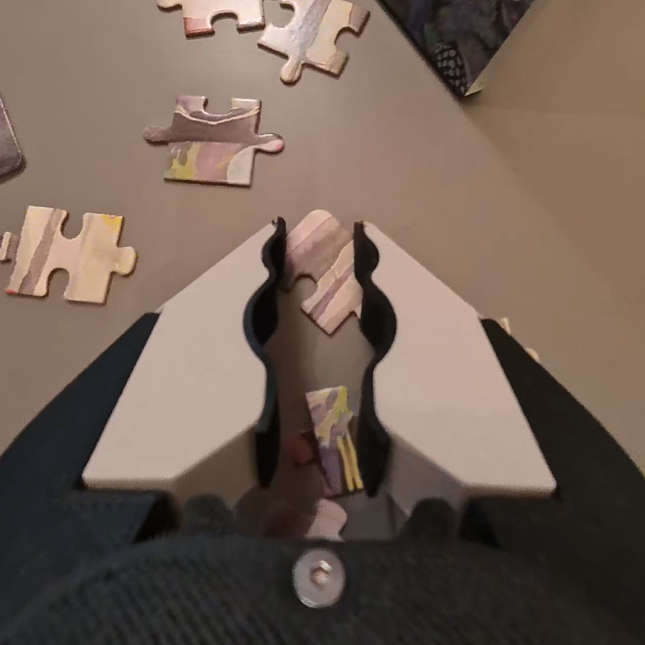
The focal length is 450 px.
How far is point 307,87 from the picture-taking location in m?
0.16

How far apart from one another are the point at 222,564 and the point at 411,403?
3.7 cm

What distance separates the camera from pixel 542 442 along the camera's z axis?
7.2cm

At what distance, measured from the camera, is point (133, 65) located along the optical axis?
0.523 feet

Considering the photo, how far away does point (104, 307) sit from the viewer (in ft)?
0.50

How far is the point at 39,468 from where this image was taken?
0.223 ft

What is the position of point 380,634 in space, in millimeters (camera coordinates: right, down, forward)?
(6, 31, 50)

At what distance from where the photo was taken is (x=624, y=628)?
0.174 feet

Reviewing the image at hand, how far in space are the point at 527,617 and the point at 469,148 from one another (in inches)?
5.69

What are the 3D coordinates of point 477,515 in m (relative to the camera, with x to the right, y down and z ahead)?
(0.022, 0.026, 0.067)

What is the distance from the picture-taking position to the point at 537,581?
0.177ft

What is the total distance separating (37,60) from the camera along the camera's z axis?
15.9 cm

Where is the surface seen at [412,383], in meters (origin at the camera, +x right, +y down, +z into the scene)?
(0.016, 0.010, 0.080)

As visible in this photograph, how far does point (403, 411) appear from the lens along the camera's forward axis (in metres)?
0.08
